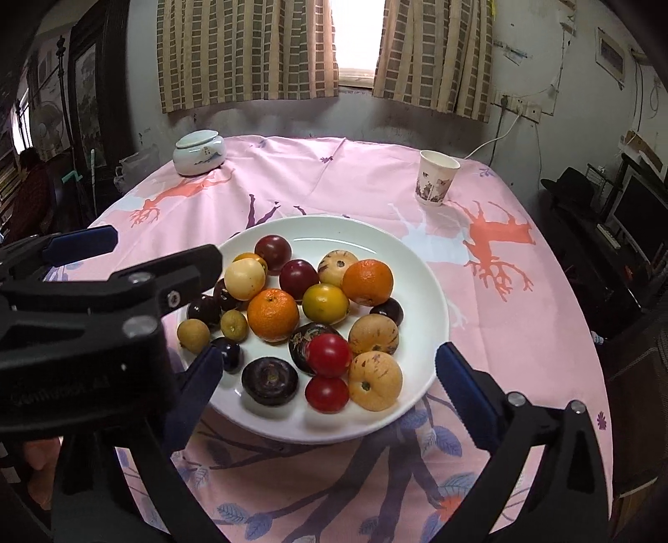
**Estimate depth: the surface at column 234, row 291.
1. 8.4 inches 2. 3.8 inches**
1. 8.4 inches

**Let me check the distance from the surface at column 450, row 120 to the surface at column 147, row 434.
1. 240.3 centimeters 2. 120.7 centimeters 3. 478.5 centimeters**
2. 120.7 centimeters

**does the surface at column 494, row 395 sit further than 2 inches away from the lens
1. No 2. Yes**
2. Yes

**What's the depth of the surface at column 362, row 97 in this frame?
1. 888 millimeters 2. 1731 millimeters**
1. 888 millimeters

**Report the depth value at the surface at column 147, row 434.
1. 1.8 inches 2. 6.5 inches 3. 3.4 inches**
1. 1.8 inches

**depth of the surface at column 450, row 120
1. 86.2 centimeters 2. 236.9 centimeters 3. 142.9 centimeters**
1. 86.2 centimeters

